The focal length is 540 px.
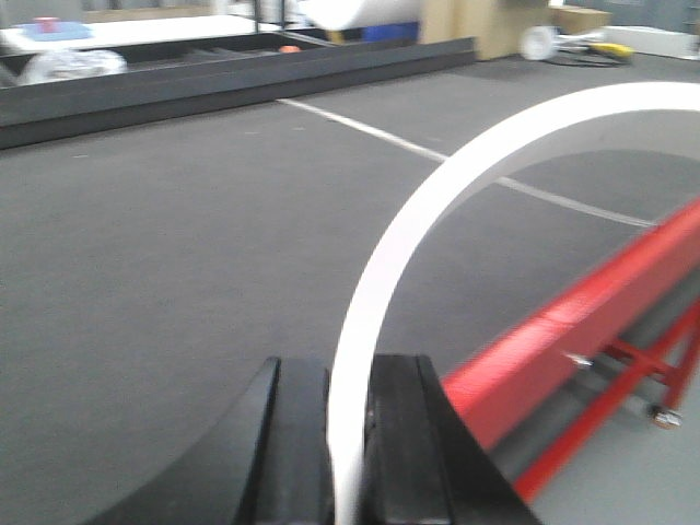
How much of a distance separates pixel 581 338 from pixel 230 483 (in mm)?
515

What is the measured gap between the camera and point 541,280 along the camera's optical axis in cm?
63.0

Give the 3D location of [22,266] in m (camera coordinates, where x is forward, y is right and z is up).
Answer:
(0.656, -0.372, -0.036)

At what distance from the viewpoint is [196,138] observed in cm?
107.3

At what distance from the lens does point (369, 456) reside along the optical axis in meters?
0.093

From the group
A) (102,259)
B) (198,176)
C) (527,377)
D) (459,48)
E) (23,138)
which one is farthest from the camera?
(459,48)

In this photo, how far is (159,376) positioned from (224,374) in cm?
5.8

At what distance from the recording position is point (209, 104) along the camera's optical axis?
123.7cm

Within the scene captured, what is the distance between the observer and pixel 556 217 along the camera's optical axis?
77.5 cm

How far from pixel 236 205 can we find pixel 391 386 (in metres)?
0.718

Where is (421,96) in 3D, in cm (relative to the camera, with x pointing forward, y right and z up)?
(135.8, 21.7, 34.9)

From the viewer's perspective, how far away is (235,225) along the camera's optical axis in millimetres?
744

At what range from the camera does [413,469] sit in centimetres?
8.2

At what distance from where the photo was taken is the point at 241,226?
74.0cm

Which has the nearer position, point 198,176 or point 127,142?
point 198,176

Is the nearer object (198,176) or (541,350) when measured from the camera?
(541,350)

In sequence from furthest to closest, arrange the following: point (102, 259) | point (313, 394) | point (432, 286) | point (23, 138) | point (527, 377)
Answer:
1. point (23, 138)
2. point (102, 259)
3. point (432, 286)
4. point (527, 377)
5. point (313, 394)

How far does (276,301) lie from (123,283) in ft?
0.589

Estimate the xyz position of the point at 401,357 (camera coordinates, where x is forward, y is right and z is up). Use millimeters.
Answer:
(118, 15, -26)

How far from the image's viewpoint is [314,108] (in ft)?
4.112

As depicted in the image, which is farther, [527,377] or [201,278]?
[201,278]

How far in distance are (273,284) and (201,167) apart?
15.65 inches

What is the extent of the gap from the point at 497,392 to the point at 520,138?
0.351 meters
